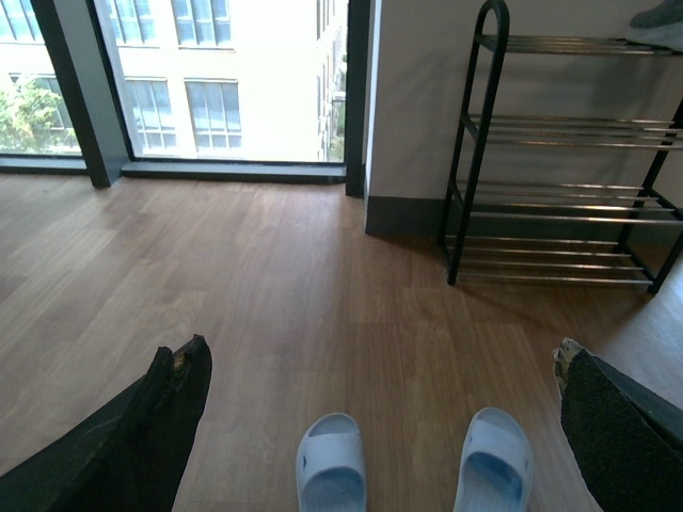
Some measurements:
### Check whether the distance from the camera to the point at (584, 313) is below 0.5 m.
no

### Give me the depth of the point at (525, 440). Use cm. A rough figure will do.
60 cm

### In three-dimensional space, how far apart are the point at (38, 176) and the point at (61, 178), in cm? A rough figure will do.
9 cm

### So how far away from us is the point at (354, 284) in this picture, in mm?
950 mm

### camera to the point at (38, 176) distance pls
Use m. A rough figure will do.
1.48 m

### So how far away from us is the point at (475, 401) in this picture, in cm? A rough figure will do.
69 cm

